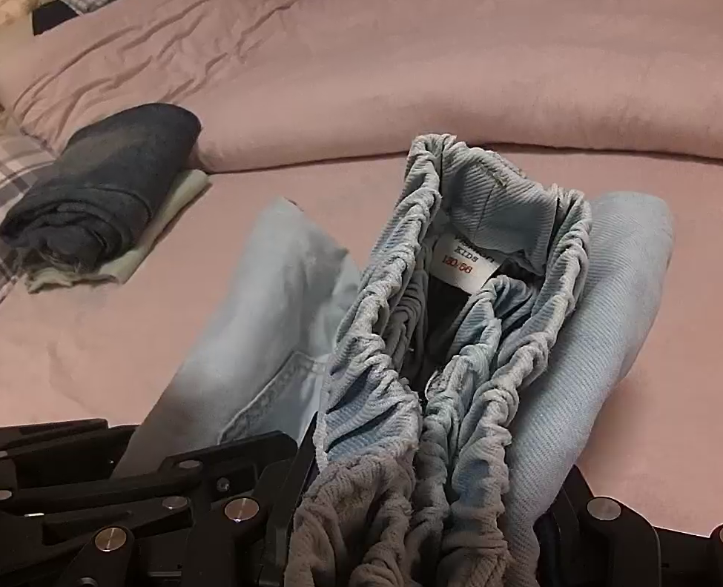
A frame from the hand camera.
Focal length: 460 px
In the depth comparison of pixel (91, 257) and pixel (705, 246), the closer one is pixel (705, 246).
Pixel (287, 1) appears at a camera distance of 79.7 centimetres.
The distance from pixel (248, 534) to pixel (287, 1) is 97.6 centimetres.
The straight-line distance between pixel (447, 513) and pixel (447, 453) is 1.3 centimetres.
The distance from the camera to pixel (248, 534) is 7.3 centimetres.
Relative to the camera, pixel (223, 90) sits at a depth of 51.6 centimetres.
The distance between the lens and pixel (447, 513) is 8.2 centimetres.
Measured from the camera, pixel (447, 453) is 9.1 centimetres away.
